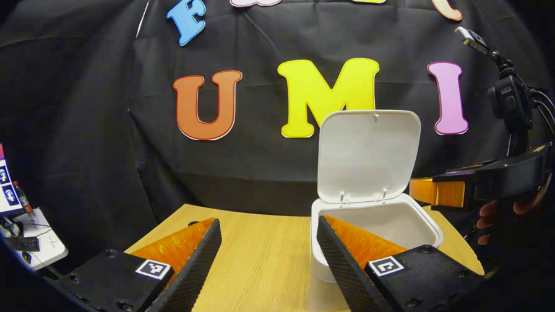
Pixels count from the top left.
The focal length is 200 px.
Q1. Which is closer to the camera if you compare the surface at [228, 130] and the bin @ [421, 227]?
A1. the bin @ [421, 227]

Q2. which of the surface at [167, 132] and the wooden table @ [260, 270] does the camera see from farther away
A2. the surface at [167, 132]

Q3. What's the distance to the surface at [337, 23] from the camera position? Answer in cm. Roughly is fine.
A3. 51 cm

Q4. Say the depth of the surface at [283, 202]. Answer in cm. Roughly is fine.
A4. 70 cm

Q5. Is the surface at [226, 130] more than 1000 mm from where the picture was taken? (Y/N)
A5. N

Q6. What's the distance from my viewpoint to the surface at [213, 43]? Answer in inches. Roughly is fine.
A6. 24 in

